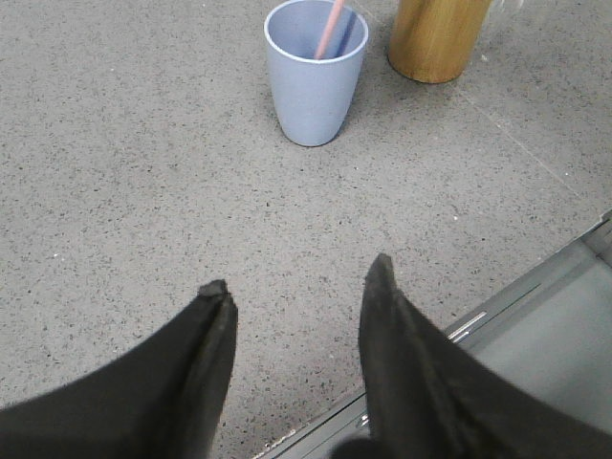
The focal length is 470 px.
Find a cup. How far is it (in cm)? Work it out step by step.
Pixel: (313, 90)
Edges: (269, 73), (359, 73)
Size in pixels = 359 − 269 = 90 px
Actual size ≈ 7.0 cm
Depth = focal length × actual size ÷ size in pixels = 470 × 7.0 ÷ 90 = 36.6 cm
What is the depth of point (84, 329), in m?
0.327
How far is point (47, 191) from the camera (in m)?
0.391
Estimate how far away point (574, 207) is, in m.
0.400
